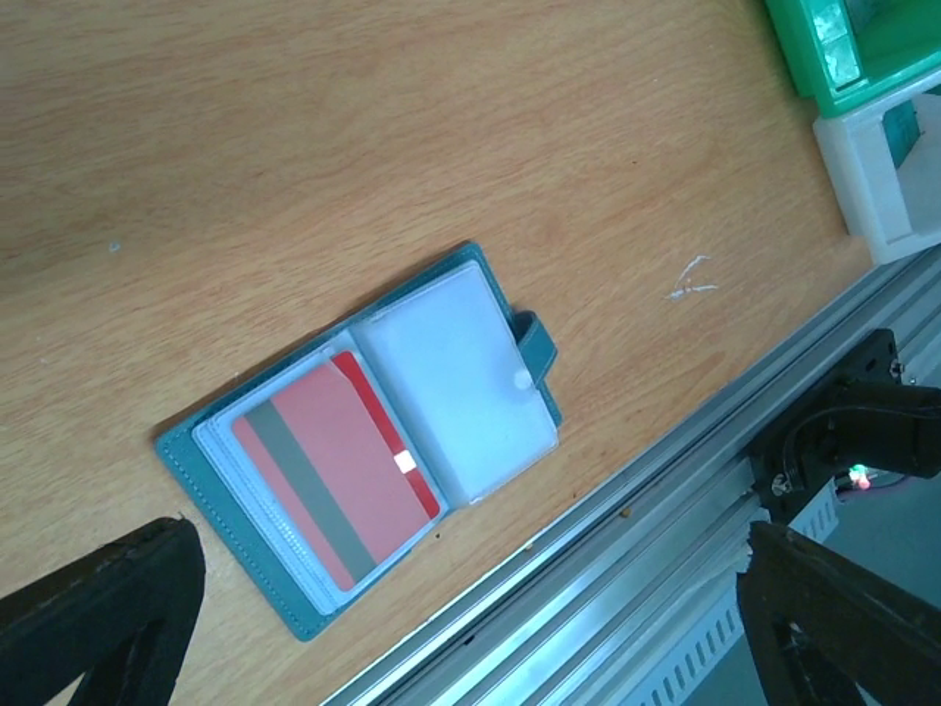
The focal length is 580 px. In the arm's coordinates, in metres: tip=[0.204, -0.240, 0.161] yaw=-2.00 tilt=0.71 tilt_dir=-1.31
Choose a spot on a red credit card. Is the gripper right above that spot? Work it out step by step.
Red credit card: pixel (325, 444)
Spot straight below the gripper: (264, 429)
Error right in the picture ≈ 0.023 m
Error up in the picture ≈ -0.008 m
Picture right, in the arm's axes = (cos(yaw), sin(yaw)) = (cos(-2.00), sin(-2.00)) = (-0.416, -0.909)
Picture up, in the arm's axes = (-sin(yaw), cos(yaw)) = (0.909, -0.416)
Move = error right × picture right + error up × picture up = 0.023 × (-0.416, -0.909) + (-0.008) × (0.909, -0.416) = (-0.017, -0.018) m
New position = tip + move = (0.204, -0.240) + (-0.017, -0.018) = (0.187, -0.258) m
Distance to move = √((-0.017)² + (-0.018)²) = 0.025 m
Lined up (within 0.02 m)? 0.025 ≥ 0.02, so no
